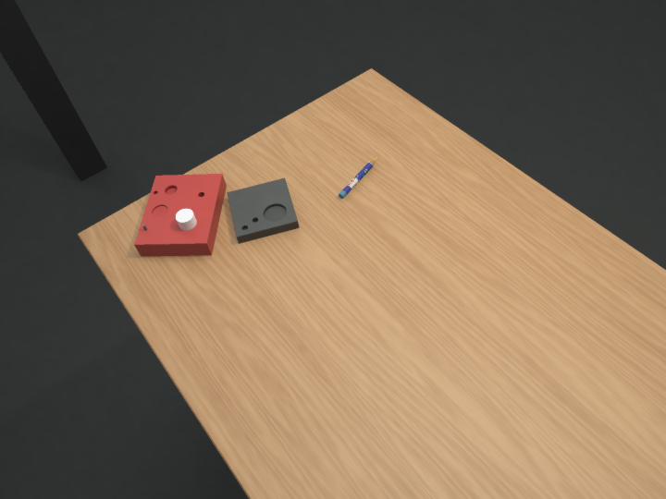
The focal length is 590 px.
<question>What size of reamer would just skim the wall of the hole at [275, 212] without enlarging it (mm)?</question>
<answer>38 millimetres</answer>
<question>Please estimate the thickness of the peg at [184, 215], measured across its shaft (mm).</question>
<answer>28 millimetres</answer>
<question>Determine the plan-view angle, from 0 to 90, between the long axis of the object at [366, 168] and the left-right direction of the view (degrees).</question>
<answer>53°</answer>
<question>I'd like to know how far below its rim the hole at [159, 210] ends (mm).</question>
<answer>3 millimetres</answer>
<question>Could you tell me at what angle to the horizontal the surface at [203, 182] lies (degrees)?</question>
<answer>0°</answer>
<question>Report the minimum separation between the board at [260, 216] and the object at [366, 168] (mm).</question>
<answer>76 millimetres</answer>
